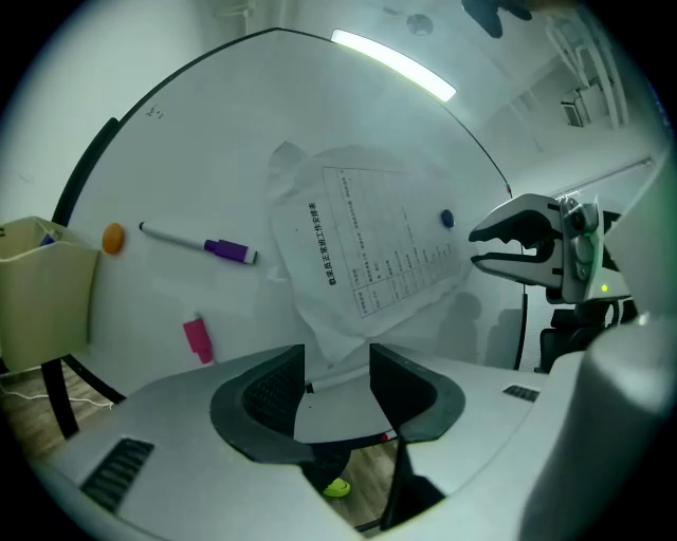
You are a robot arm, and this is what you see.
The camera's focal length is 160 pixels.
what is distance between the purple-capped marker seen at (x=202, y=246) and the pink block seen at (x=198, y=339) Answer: ~7.6cm
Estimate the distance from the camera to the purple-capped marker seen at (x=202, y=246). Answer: The purple-capped marker seen at (x=202, y=246) sits about 11.0cm away.
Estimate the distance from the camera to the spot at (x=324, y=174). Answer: 15.8cm or so.
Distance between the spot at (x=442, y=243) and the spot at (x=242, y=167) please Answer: It's about 27.8cm.
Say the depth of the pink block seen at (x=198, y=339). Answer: Roughly 9.7cm.
